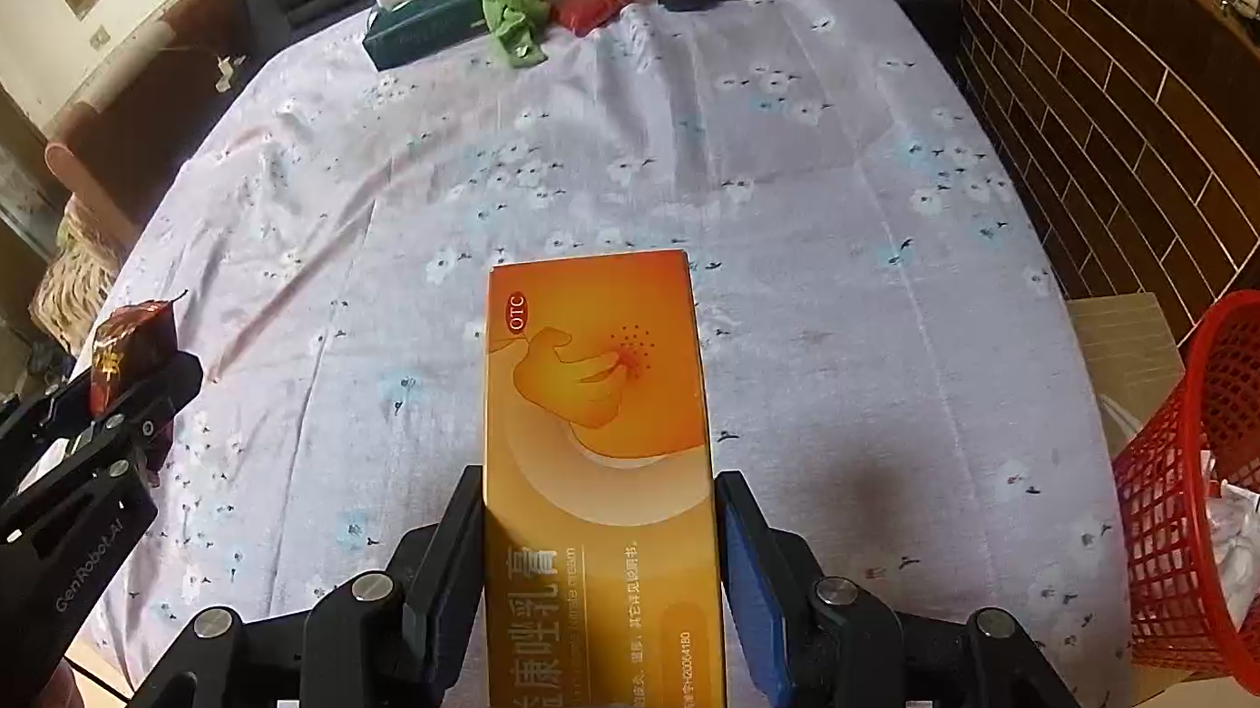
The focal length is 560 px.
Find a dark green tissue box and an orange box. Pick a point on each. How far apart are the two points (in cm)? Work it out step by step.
Dark green tissue box: at (420, 27), depth ≈ 49.4 cm
Orange box: at (601, 559), depth ≈ 9.7 cm
Difference across the image ≈ 40.8 cm
Depth difference = 49.4 − 9.7 = 39.7 cm
Total distance = √(difference across the image² + depth difference²) = √(40.8² + 39.7²) = 56.9 cm
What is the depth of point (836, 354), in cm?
23.5
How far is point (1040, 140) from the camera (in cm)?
61.7
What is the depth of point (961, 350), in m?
0.215
